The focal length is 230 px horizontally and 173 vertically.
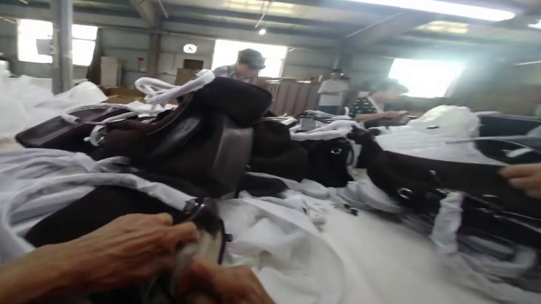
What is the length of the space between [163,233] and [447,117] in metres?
1.231

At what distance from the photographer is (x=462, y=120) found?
3.458ft

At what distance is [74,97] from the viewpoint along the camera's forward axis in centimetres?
90.7

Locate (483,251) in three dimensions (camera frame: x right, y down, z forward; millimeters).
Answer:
(364, 223, 562)

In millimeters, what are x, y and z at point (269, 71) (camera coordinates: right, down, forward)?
(-16, -3149, 6429)

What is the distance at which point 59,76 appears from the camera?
870 millimetres

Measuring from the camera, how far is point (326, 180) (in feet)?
2.547

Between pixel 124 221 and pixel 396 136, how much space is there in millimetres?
1099

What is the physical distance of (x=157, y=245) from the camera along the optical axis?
23.4 cm

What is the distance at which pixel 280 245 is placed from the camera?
408 millimetres

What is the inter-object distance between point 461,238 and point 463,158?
0.410 m

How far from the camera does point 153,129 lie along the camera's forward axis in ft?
1.250

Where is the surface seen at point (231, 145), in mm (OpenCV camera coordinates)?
(-84, -20, 476)

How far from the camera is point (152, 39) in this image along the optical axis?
4.784 metres

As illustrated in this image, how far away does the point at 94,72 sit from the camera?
4.997 m

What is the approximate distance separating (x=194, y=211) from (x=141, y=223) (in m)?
0.093
